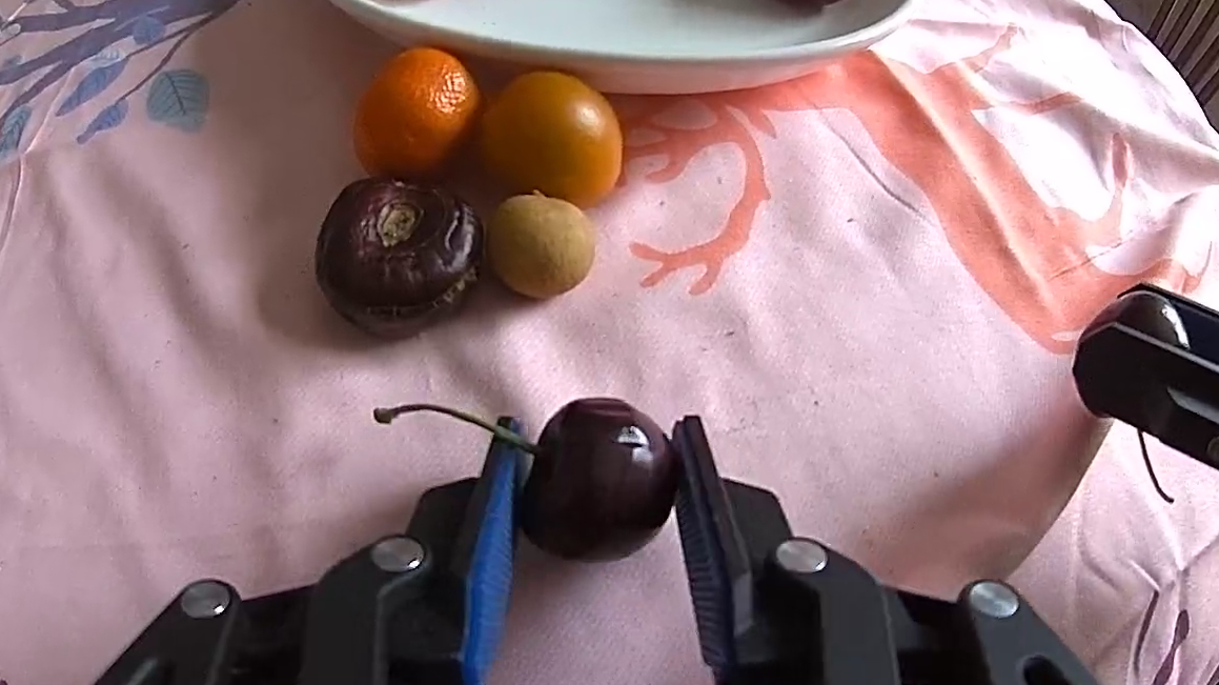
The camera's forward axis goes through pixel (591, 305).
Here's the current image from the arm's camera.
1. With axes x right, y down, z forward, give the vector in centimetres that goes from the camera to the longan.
(-1.2, -0.6, 14.4)
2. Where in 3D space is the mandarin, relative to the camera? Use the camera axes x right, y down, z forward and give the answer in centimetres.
(-4.4, -3.8, 15.0)
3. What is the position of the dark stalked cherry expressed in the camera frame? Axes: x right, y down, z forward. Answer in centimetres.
(0.1, 3.8, 10.3)
